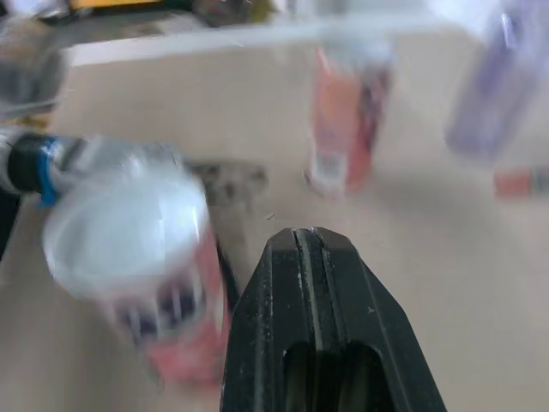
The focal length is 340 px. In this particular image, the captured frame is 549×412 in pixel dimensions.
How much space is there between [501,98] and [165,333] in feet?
1.290

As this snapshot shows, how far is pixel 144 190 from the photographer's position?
154mm

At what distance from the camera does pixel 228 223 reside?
335 mm

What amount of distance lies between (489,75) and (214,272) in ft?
1.169

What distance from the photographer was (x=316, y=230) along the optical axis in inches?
3.26

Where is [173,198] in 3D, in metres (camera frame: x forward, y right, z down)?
(0.152, -0.047, -0.004)

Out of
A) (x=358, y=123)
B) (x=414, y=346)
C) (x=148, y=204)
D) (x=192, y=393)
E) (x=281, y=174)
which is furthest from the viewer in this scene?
(x=281, y=174)

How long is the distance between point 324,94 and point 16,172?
0.959ft

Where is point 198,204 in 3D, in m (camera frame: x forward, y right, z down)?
(0.151, -0.035, -0.002)

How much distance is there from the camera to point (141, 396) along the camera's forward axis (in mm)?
226

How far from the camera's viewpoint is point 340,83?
0.281 m

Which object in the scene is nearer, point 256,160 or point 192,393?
point 192,393

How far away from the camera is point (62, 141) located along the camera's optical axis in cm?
30.8

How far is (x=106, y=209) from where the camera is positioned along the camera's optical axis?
148mm

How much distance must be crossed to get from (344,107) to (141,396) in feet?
0.891

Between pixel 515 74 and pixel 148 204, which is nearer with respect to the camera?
pixel 148 204

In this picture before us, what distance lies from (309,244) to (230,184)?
30.3 centimetres

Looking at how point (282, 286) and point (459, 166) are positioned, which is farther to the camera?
point (459, 166)

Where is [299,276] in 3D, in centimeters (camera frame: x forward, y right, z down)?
(6.7, 0.5, 1.4)

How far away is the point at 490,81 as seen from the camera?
35.2 centimetres

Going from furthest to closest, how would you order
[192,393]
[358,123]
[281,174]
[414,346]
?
[281,174] → [358,123] → [192,393] → [414,346]

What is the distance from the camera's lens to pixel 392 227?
33.0 centimetres

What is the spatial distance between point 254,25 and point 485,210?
67.4 centimetres
